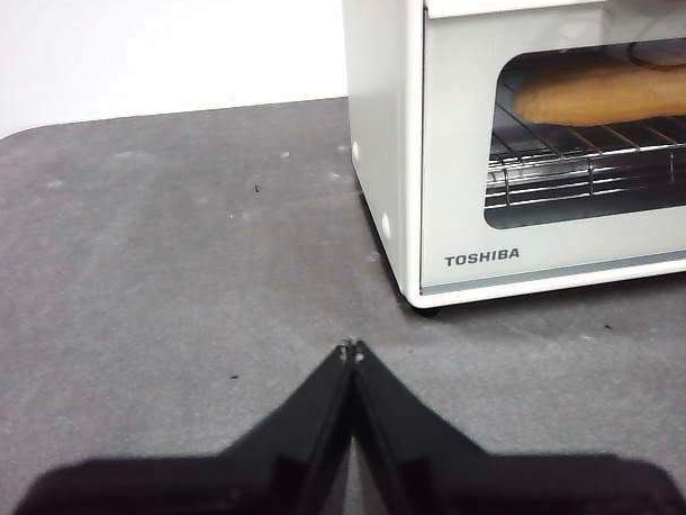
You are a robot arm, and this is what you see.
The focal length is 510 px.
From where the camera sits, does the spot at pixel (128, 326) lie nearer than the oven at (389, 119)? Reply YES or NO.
NO.
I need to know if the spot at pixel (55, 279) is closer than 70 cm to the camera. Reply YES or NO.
YES.
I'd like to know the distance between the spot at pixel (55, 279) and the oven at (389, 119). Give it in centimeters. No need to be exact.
Approximately 27 cm.
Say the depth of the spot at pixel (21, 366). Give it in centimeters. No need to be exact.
Approximately 30 cm.
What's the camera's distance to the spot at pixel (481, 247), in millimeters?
Approximately 262 mm.
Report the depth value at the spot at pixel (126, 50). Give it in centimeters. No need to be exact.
Approximately 64 cm.
